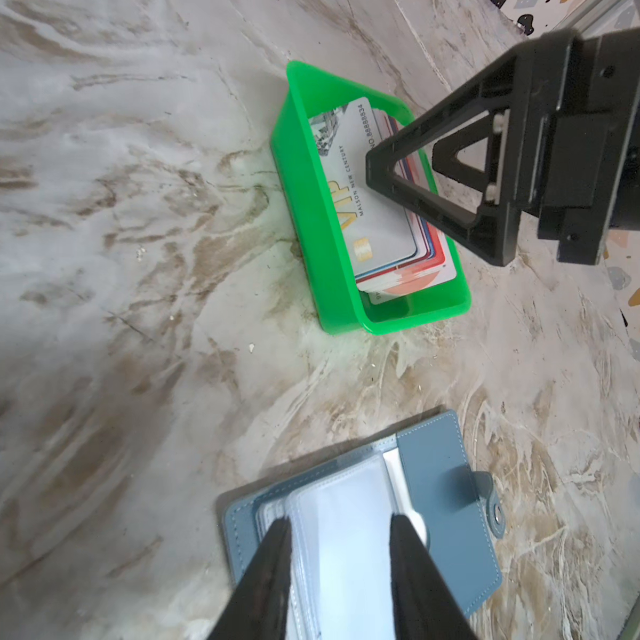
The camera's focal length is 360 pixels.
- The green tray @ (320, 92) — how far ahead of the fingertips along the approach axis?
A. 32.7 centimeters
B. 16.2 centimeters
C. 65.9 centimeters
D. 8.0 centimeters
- B
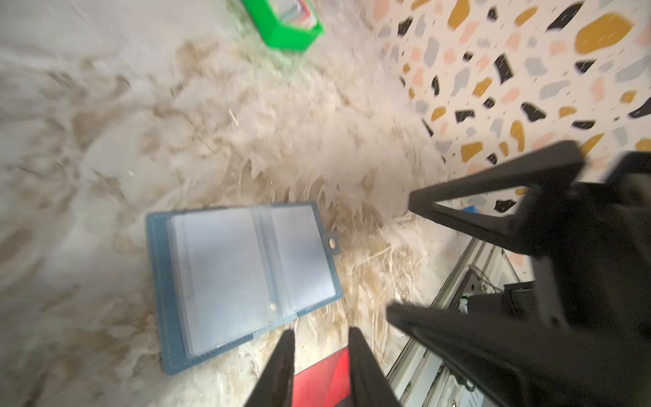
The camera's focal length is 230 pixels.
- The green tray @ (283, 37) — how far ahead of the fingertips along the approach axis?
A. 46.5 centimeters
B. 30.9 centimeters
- B
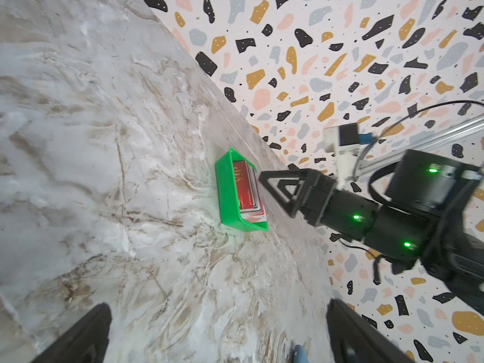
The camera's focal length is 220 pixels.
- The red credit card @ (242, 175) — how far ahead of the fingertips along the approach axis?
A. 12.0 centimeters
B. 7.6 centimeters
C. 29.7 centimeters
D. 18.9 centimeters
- C
